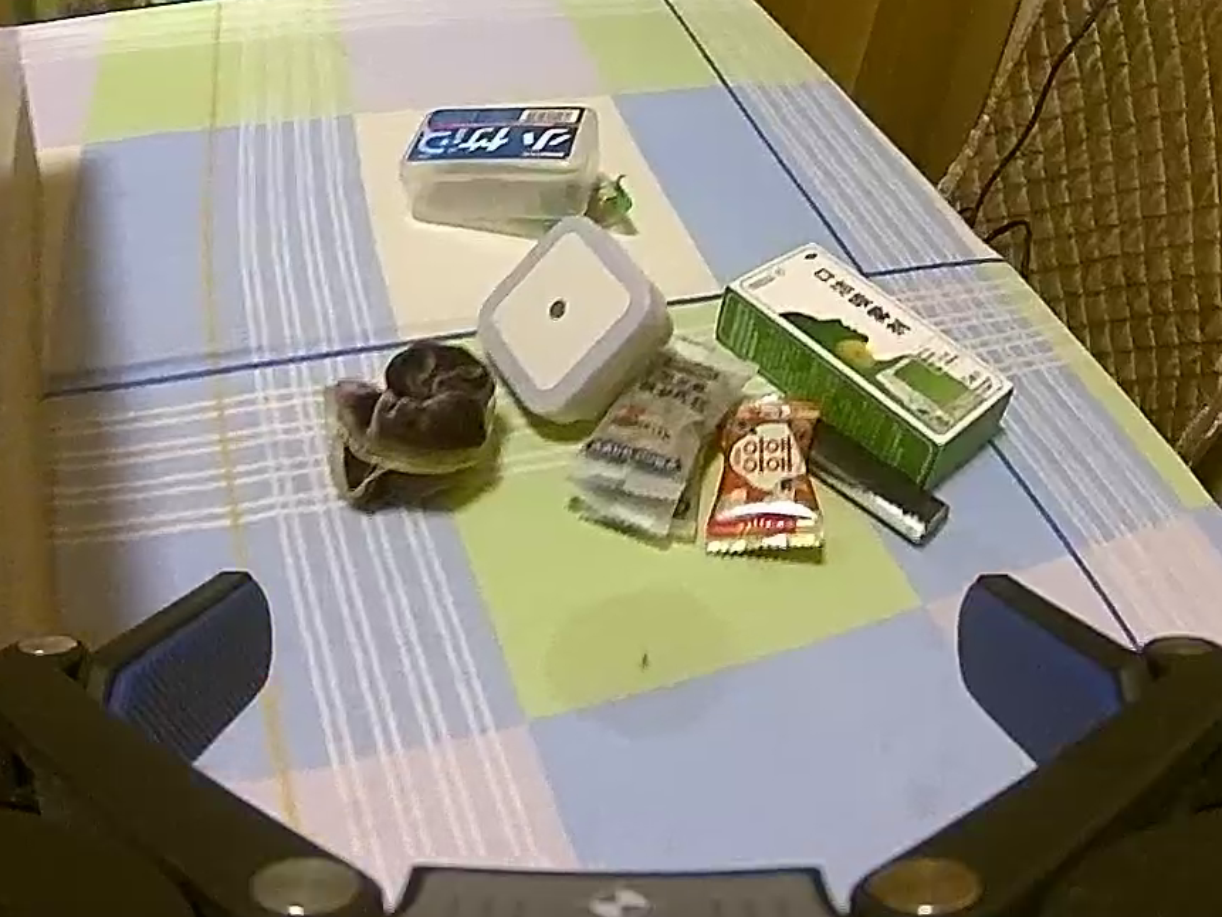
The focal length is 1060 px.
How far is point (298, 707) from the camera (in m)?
0.300
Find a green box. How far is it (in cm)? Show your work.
Location: (829, 338)
Edges: (742, 277), (980, 446)
Size in the image = sqrt((980 - 742)**2 + (446 - 277)**2) = 292 px
Real size ~ 12.1 cm
Distance from the camera = focal length * real size / size in the image = 1060 * 12.1 / 292 = 43.9 cm
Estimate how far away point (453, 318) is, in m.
0.441
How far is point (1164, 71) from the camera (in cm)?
83.7
